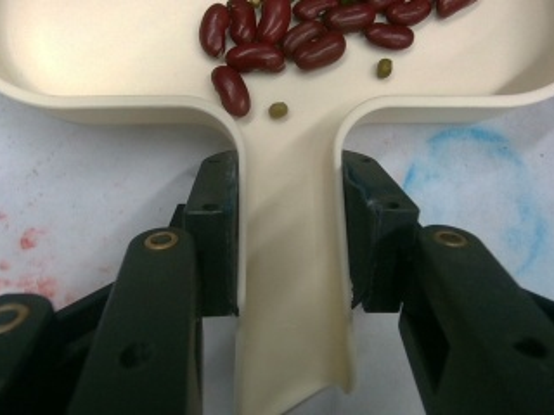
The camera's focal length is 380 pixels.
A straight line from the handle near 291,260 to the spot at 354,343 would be 1.0 in long.
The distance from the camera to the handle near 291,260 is 4.0 in.
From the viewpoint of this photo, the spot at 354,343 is 3.6 in away.
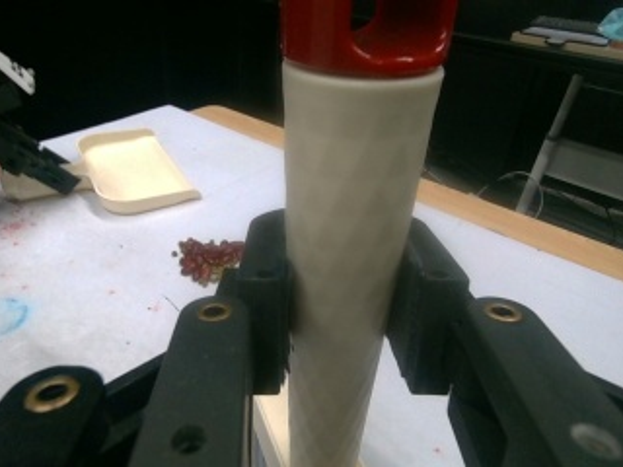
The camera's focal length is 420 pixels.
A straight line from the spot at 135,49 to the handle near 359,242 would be 58.1 in long.
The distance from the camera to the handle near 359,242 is 3.0 in.
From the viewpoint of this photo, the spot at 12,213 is 16.6 in away.
